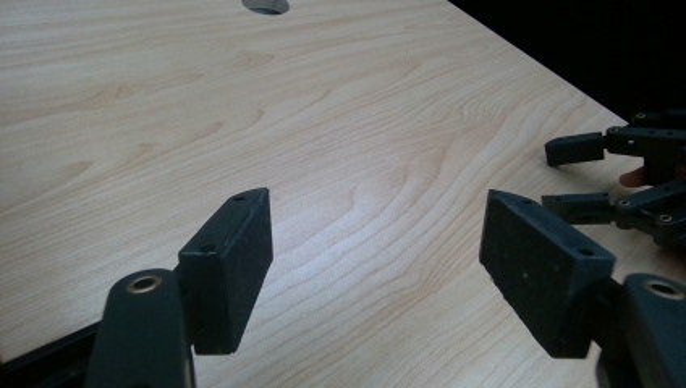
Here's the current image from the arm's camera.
1. what's the real distance pixel x=120, y=210 to pixel x=65, y=291
(A) 0.088m
(B) 0.048m
(B) 0.048m
2. Pixel x=453, y=288 — depth?
(A) 0.125m
(B) 0.208m
(B) 0.208m
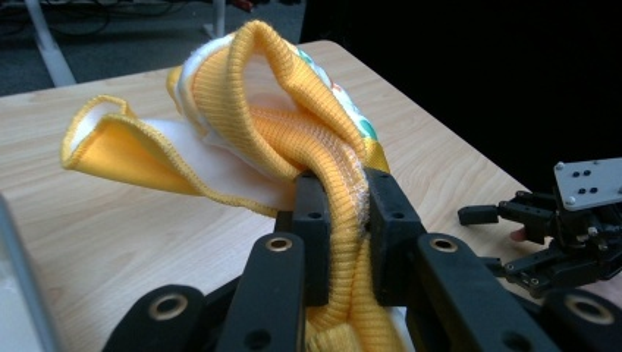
3. what's the real distance pixel x=37, y=99 to pixel x=163, y=233
(A) 0.124m
(B) 0.220m
(B) 0.220m
4. Pixel x=364, y=338 — depth?
(A) 0.147m
(B) 0.077m
(B) 0.077m
